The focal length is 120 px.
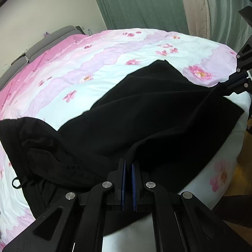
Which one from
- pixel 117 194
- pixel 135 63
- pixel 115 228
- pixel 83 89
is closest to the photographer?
pixel 117 194

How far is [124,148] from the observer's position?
0.168 metres

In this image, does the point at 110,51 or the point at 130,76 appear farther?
the point at 110,51

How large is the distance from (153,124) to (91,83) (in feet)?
0.867

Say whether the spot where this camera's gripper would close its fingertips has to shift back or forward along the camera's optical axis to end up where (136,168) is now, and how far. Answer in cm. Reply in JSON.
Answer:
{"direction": "back", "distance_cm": 3.4}

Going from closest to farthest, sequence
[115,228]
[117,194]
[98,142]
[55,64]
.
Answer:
[117,194], [115,228], [98,142], [55,64]

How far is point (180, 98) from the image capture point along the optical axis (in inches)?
7.08

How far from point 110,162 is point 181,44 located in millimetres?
572

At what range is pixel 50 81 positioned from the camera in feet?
1.425

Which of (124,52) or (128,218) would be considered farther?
(124,52)

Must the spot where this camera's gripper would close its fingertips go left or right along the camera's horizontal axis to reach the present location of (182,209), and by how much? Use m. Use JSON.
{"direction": "right", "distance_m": 0.032}

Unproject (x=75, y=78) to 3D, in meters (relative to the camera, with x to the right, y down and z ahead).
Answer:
(-0.196, -0.187, 0.405)

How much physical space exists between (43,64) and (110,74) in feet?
3.364

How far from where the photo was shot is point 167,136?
12.1 centimetres

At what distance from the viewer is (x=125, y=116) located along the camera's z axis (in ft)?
0.633

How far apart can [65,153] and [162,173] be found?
0.512 feet

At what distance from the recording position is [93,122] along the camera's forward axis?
0.677 ft

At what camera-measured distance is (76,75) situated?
41.2 cm

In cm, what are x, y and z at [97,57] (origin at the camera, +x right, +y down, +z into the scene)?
(-12.9, -31.0, 46.4)

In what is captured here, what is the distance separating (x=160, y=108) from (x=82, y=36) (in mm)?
1426

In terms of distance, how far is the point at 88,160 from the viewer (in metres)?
0.163

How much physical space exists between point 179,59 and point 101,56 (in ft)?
1.077

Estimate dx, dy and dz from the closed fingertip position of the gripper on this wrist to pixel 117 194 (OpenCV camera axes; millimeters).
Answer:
(-8, 4, -61)

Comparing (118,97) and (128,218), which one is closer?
(128,218)

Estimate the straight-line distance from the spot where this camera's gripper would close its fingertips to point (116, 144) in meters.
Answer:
0.049

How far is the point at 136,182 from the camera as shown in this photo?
77mm

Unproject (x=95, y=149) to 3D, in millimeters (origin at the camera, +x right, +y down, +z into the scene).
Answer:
(-47, 36, 177)
